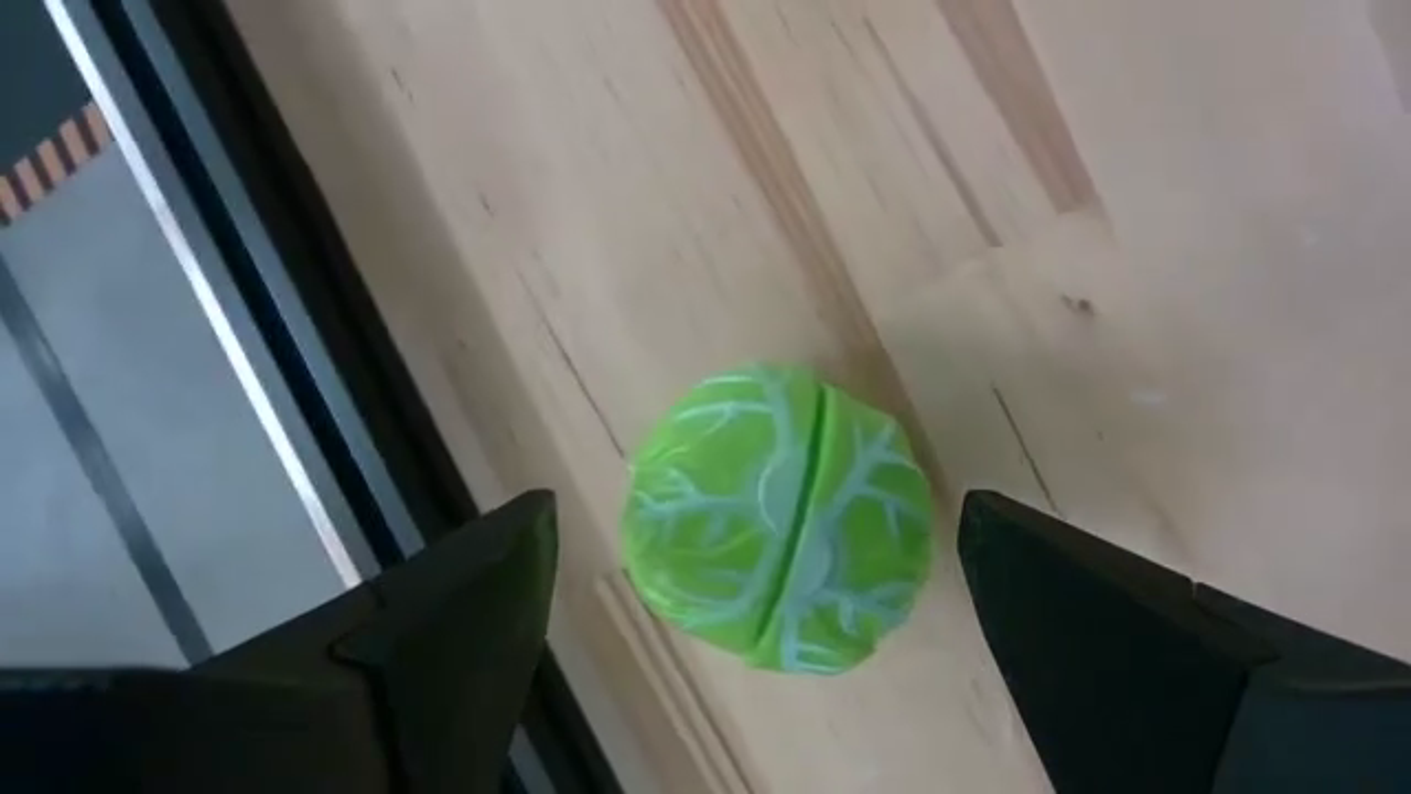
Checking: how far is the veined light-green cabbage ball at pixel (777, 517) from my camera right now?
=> 10.6 centimeters.
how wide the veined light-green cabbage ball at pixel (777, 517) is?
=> 4.9 centimeters.
